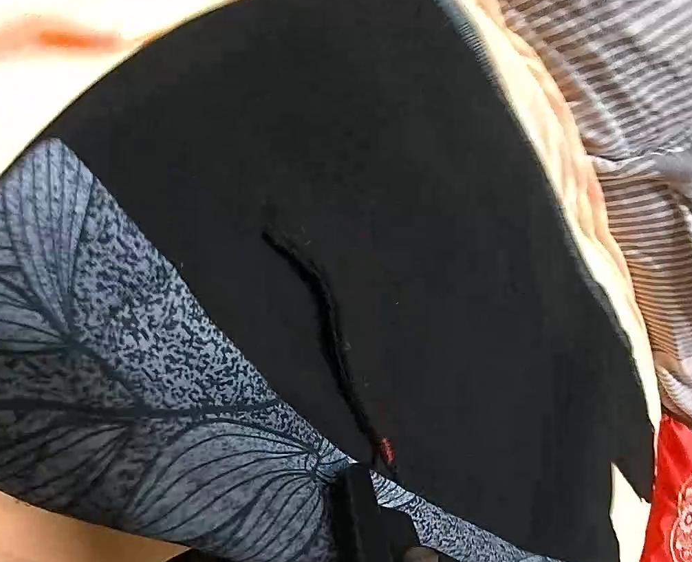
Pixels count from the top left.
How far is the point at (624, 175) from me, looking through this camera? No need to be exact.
395 mm
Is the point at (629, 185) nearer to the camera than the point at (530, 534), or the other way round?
The point at (530, 534)
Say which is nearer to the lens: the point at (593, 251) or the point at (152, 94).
The point at (152, 94)
